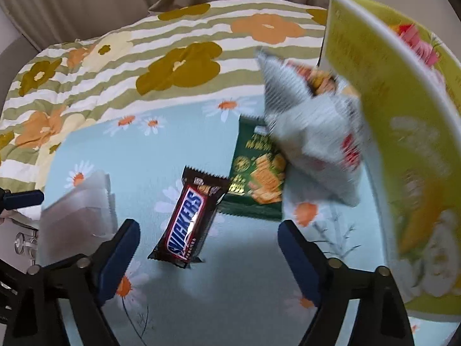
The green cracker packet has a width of 46 mm.
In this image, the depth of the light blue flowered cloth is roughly 123 mm.
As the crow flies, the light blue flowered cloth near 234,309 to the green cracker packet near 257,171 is 115 mm.
